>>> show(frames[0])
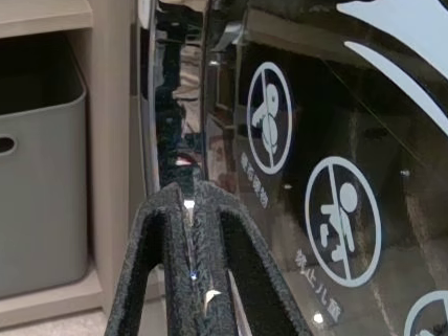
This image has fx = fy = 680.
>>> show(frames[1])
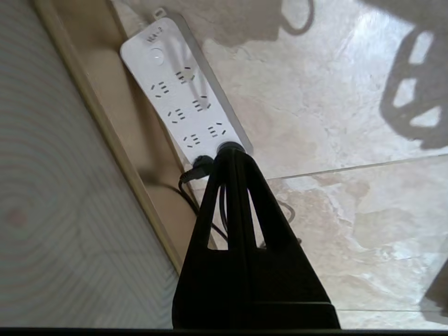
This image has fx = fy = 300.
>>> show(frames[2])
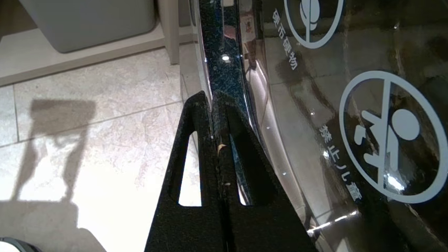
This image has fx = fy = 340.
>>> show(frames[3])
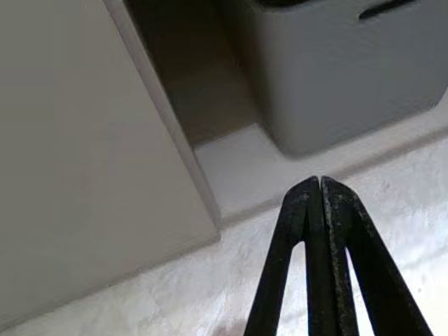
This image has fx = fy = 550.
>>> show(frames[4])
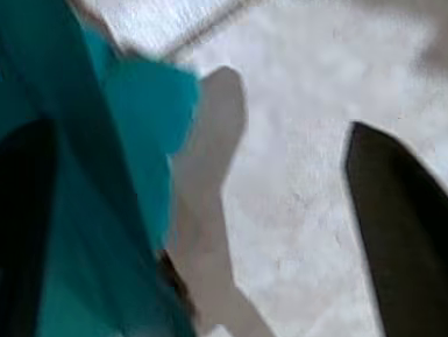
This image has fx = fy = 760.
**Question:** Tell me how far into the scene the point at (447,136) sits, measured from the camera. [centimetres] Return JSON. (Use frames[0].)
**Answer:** {"estimate_cm": 22.7}

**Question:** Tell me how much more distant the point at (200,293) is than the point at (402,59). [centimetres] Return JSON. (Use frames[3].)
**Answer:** {"estimate_cm": 12.4}

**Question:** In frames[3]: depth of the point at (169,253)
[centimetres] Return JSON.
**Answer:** {"estimate_cm": 69.6}

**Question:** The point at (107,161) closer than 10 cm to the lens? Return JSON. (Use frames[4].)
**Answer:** {"estimate": false}

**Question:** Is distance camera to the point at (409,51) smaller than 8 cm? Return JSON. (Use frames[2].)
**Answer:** {"estimate": false}

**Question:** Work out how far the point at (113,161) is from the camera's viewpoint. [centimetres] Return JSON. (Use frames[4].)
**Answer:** {"estimate_cm": 15.8}

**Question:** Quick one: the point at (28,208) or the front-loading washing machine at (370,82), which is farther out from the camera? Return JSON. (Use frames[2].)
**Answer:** {"estimate": "point at (28,208)"}

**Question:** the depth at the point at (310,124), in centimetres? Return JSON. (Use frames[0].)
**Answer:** {"estimate_cm": 30.1}

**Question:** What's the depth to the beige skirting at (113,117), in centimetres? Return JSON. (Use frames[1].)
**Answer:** {"estimate_cm": 38.8}

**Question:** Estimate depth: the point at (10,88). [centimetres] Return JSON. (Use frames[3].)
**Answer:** {"estimate_cm": 37.2}

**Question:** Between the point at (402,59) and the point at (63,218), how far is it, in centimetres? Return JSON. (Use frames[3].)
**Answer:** {"estimate_cm": 37.9}

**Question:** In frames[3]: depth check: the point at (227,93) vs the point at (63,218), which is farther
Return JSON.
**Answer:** {"estimate": "point at (227,93)"}

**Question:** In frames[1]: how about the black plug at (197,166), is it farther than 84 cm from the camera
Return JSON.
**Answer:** {"estimate": false}

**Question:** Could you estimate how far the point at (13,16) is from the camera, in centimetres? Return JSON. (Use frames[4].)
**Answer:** {"estimate_cm": 14.5}

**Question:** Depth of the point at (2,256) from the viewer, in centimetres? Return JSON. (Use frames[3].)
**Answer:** {"estimate_cm": 54.6}

